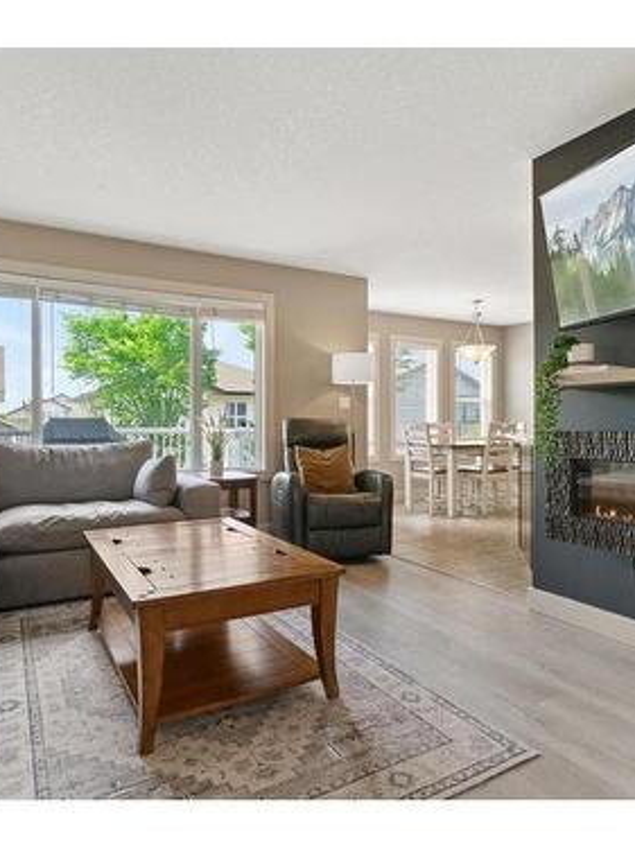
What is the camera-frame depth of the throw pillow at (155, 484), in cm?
329.3
